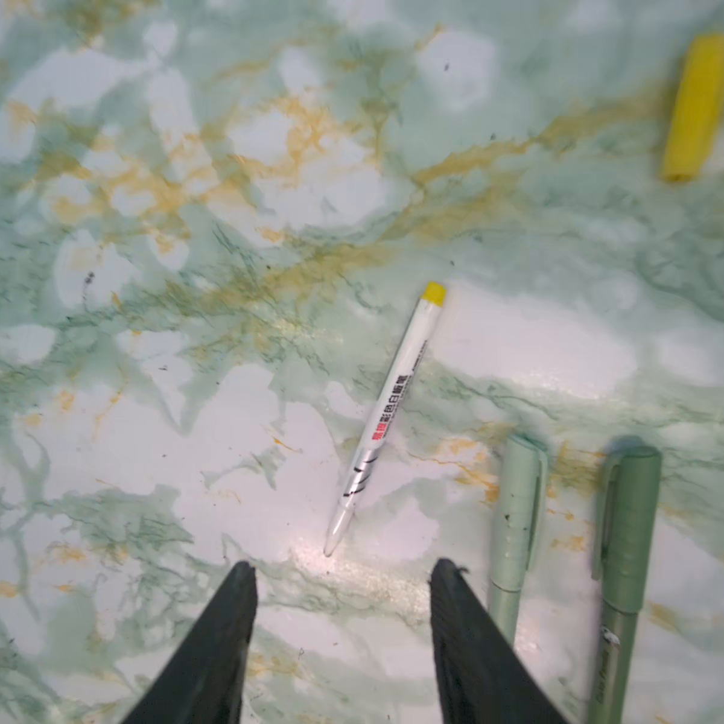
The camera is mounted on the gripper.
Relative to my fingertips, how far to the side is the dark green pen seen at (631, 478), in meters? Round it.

0.11 meters to the right.

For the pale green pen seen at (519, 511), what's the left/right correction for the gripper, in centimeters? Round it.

7 centimeters to the right.

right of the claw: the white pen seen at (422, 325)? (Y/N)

Y.

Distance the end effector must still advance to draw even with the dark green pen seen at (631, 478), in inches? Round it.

About 2 inches.

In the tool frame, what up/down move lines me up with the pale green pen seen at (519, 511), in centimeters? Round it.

4 centimeters down.

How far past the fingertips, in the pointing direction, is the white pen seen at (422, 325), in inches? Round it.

About 4 inches.

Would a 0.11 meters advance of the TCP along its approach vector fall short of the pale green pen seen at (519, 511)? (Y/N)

N.

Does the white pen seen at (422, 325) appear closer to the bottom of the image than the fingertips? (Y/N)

N.

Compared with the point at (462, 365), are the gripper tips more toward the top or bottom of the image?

Bottom.

